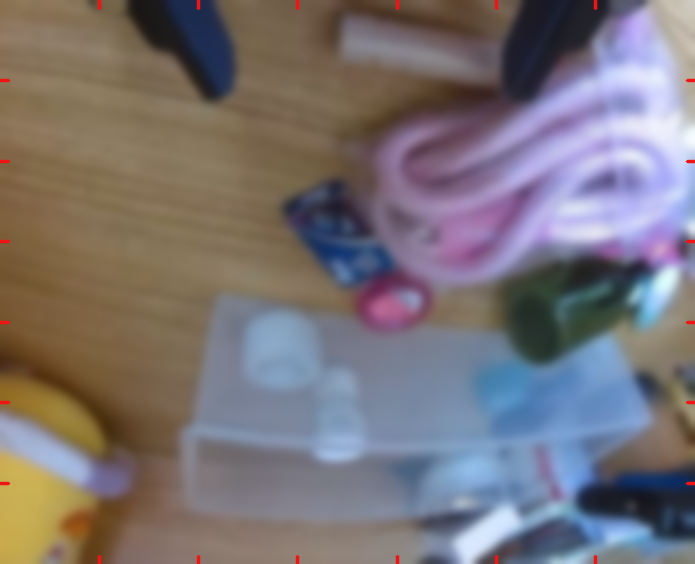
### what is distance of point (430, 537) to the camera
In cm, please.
Around 38.1 cm.

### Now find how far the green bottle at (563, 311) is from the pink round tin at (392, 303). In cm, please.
Straight line: 7.7 cm.

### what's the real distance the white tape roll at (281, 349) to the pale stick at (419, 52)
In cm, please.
It's about 13.5 cm.

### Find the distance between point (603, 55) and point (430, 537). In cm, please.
I'd say 42.5 cm.

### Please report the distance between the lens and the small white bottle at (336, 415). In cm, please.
Its depth is about 18.0 cm.

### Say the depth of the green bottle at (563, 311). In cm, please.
That's 17.3 cm.

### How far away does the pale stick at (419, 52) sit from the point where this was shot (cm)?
That's 11.2 cm.

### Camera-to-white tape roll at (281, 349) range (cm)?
Its depth is about 19.5 cm.

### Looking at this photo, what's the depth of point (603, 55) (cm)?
Around 9.6 cm.

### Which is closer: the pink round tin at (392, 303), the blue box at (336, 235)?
That would be the blue box.

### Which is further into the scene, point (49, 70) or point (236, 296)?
Point (236, 296), it's more distant.

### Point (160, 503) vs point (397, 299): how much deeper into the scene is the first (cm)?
Roughly 15.2 cm.

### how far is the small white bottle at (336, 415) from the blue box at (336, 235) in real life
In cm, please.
Roughly 7.4 cm.

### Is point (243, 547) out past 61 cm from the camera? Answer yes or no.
no

